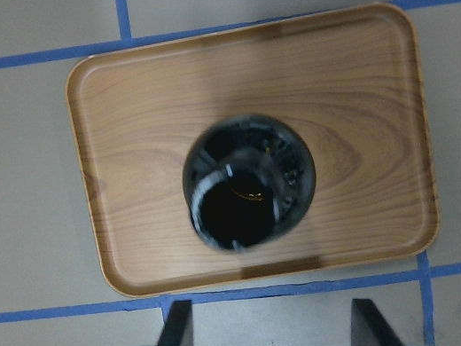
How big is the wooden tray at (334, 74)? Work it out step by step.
True size ≈ 31.4 cm
Edge pixels: (84, 181), (426, 124)
Apparent size = √((426 − 84)² + (181 − 124)²) = 347 px
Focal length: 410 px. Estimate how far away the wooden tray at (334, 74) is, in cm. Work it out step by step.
Depth = focal length × true size / apparent size = 410 × 31.4 / 347 = 37.1 cm
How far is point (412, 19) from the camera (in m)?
0.359
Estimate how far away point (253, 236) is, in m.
0.195
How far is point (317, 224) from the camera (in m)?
0.377
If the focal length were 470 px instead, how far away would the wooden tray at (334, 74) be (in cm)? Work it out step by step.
Depth = focal length × true size / apparent size = 470 × 31.4 / 347 = 42.5 cm
